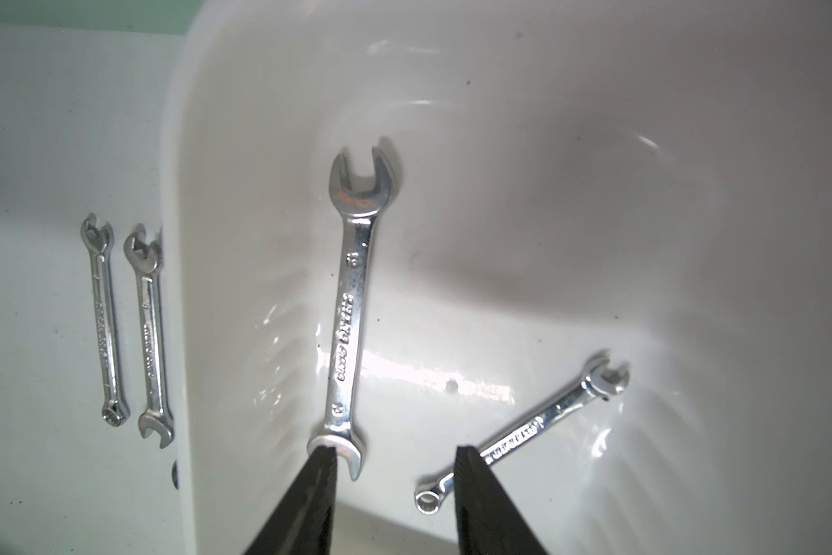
<question>Tell me the distance from the viewpoint to the big open-end wrench seen at (351,318).</question>
<answer>0.146 metres.</answer>
<question>How much higher or lower than the tool line is the big open-end wrench seen at (351,318), as seen by the wrist camera?</question>
<answer>Up by 0.008 metres.</answer>
<question>How far in front of the end effector tip, along its axis, is the small combination wrench seen at (520,433)?</question>
<answer>0.038 metres.</answer>
<question>Tell me the sideways distance I'd have to cover to line up with the big open-end wrench seen at (351,318).</question>
<answer>Left by 0.017 metres.</answer>
<question>Looking at the gripper, is the small combination wrench seen at (520,433) off to its left or its right?</question>
<answer>Right.</answer>
